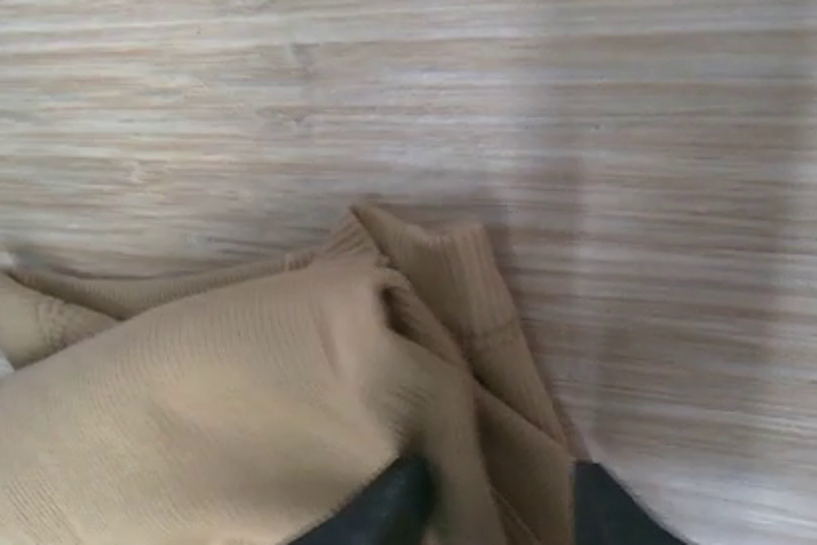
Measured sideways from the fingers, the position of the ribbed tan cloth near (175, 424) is 6.8 centimetres left.
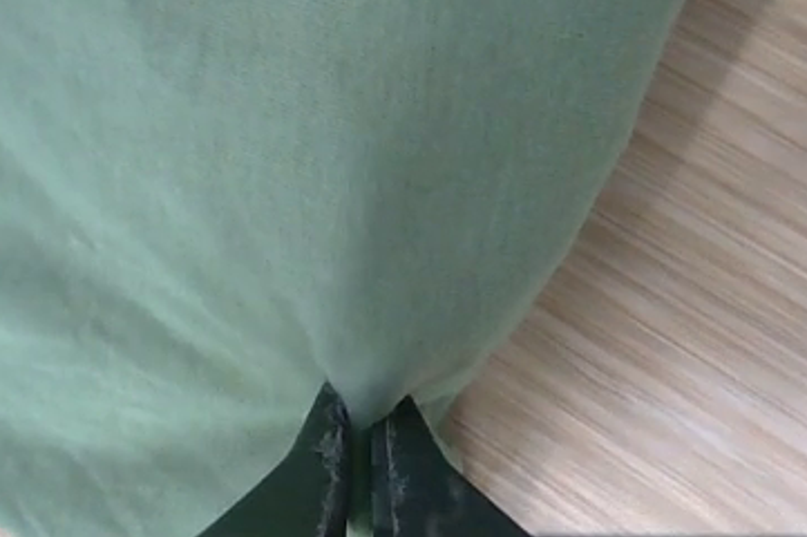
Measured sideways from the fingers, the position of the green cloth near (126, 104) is 4.6 centimetres left.
